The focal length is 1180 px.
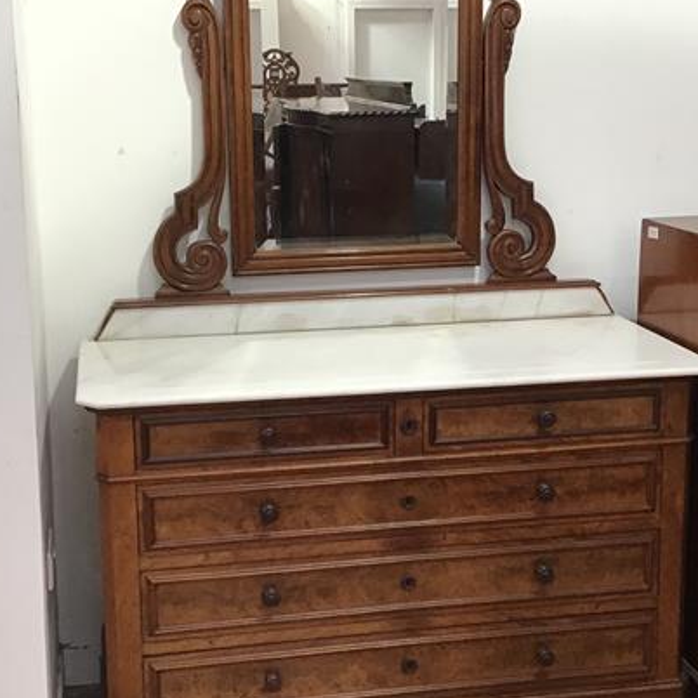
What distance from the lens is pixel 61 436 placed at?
266cm

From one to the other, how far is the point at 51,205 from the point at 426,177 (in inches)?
33.0

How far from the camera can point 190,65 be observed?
254 cm

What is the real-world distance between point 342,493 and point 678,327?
2.76 feet

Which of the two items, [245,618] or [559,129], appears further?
[559,129]

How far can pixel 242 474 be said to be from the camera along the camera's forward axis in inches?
86.1

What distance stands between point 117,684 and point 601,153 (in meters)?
1.60

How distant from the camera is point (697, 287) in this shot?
2453 mm

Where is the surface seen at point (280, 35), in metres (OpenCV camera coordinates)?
(-0.15, -0.67, 2.51)

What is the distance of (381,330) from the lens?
8.69 feet

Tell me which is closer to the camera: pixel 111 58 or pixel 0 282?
pixel 0 282

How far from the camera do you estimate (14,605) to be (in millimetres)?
2136

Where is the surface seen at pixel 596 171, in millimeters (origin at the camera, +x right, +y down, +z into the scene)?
(587, -422, 2789)

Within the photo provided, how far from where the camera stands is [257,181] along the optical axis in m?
2.58

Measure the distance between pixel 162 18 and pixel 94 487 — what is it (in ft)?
3.48

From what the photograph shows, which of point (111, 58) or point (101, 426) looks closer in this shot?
point (101, 426)

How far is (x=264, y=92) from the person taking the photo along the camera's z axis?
254 cm

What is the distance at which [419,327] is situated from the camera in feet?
8.82

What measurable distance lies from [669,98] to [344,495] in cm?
128

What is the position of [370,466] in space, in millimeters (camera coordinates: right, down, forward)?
(41, 221, 2236)

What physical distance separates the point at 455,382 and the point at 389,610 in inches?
18.5
